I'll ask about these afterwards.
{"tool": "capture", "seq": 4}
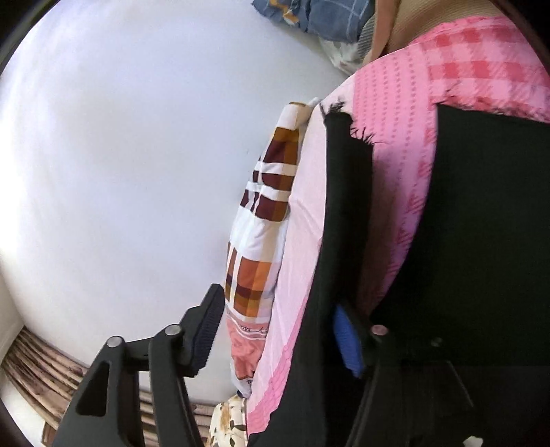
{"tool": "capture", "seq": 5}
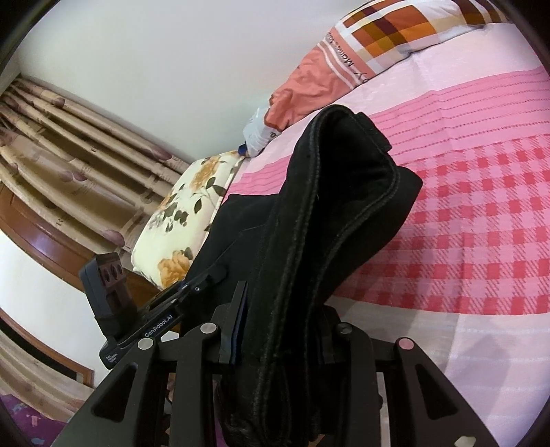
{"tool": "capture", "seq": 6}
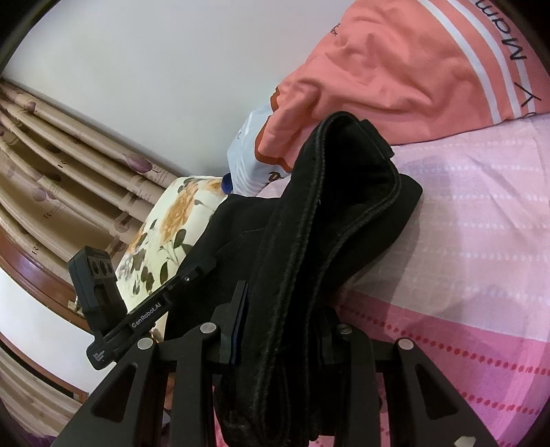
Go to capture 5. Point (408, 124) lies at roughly 204mm from the camera.
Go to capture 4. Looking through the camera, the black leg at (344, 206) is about 110mm away.
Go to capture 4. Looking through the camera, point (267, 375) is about 490mm away.
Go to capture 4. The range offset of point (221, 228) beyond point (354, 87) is 398mm.
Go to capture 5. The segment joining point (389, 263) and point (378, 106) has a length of 262mm.
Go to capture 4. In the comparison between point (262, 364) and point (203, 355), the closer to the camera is point (203, 355).
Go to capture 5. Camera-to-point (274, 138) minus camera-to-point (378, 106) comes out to 330mm.
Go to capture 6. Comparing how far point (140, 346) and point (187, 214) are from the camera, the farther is point (187, 214).
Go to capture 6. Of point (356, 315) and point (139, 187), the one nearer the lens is point (356, 315).
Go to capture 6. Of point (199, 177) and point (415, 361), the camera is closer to point (415, 361).
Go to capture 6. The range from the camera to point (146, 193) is 779mm.
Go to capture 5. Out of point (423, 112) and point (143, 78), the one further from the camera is point (143, 78).
